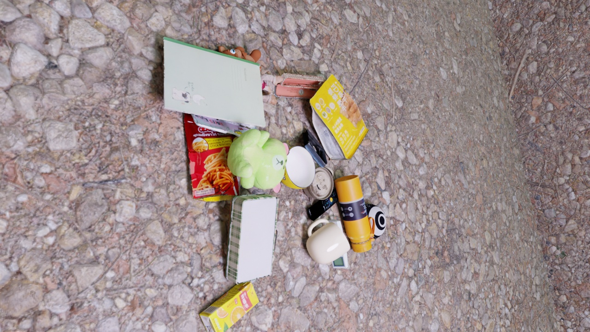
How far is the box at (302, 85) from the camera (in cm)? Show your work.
Opposite edges: (275, 84), (319, 88)
True size ≈ 12.9 cm
Apparent size = √((319 − 275)² + (88 − 84)²) = 44 px
Focal length ≈ 420 px
Depth = focal length × true size ÷ apparent size = 420 × 12.9 ÷ 44 = 123.1 cm
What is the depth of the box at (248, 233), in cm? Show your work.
Opposite edges: (256, 194), (248, 281)
True size ≈ 20.6 cm
Apparent size = √((256 − 248)² + (281 − 194)²) = 87 px
Depth = focal length × true size ÷ apparent size = 420 × 20.6 ÷ 87 = 99.4 cm
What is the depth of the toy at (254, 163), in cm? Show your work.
Opposite edges: (227, 158), (287, 157)
True size ≈ 14.5 cm
Apparent size = √((287 − 227)² + (158 − 157)²) = 60 px
Depth = focal length × true size ÷ apparent size = 420 × 14.5 ÷ 60 = 101.5 cm
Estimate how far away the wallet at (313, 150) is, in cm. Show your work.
Opposite edges: (303, 132), (326, 165)
True size ≈ 11.6 cm
Apparent size = √((326 − 303)² + (165 − 132)²) = 40 px
Depth = focal length × true size ÷ apparent size = 420 × 11.6 ÷ 40 = 121.8 cm
